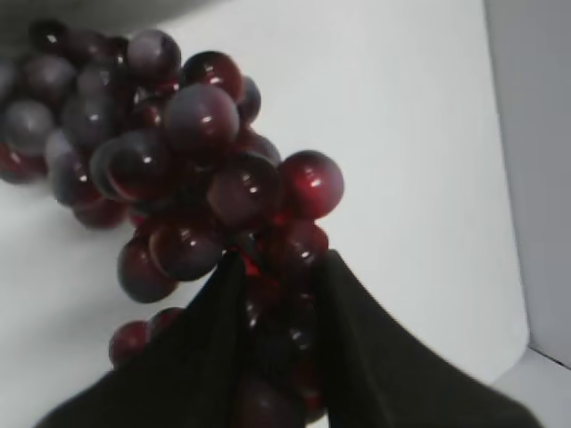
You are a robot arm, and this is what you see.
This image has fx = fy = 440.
- the spot at 355,336 depth estimate: 79mm
- range the spot at 334,228 to the spot at 192,394: 234mm
- measured distance the spot at 144,315 to the spot at 325,350: 162mm
- the spot at 52,48 depth estimate: 163mm
- the spot at 53,209 z distance from camera: 212mm
- farther of the spot at 144,315 and the spot at 192,394: the spot at 144,315
- the spot at 325,350/the spot at 334,228 farther from lens: the spot at 334,228
